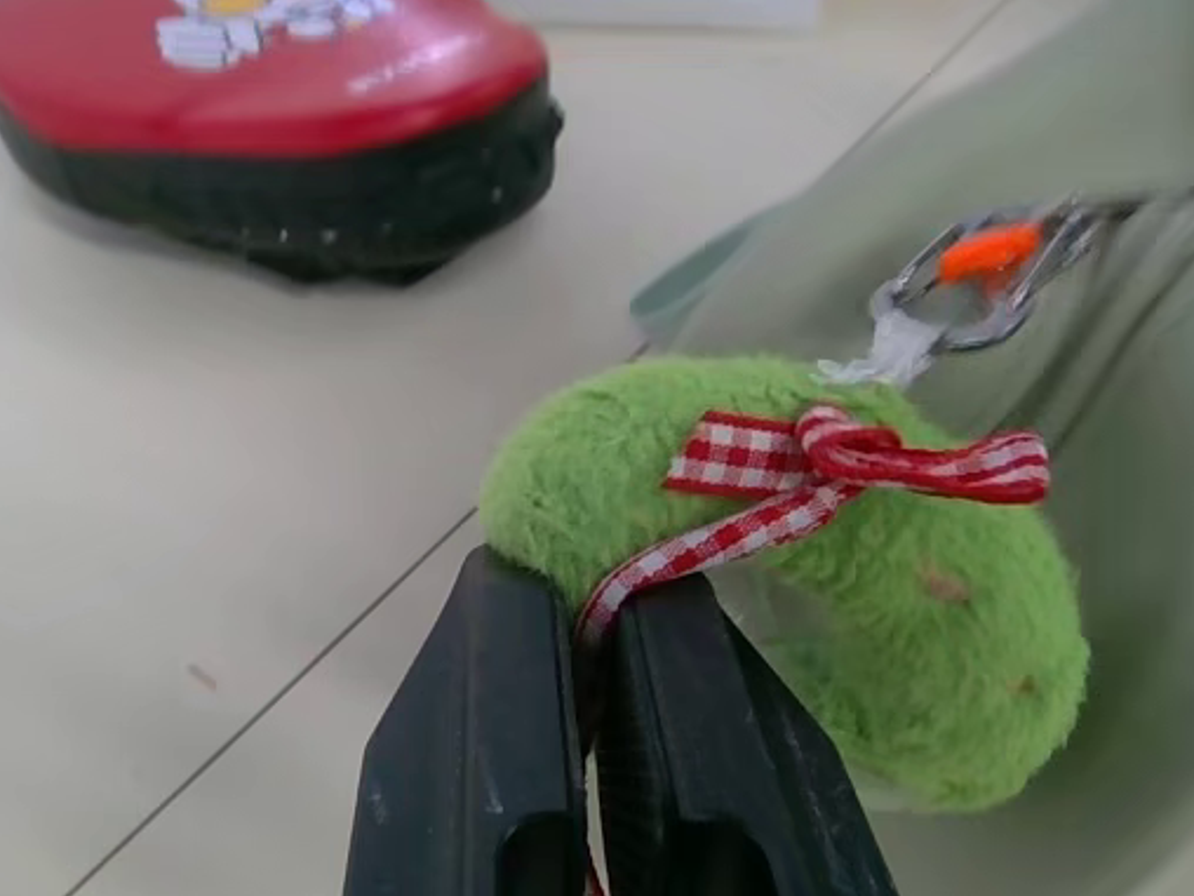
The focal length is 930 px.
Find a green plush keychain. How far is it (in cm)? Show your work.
Position in the image: (894, 570)
Edge pixels: (560, 396), (1083, 685)
Size in the image = sqrt((1083 - 560)^2 + (685 - 396)^2) = 598 px
True size: about 5.5 cm
Distance = focal length * true size / size in the image = 930 * 5.5 / 598 = 8.6 cm
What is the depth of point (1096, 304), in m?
0.104
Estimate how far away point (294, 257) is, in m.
0.339
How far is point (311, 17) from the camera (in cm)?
35.1
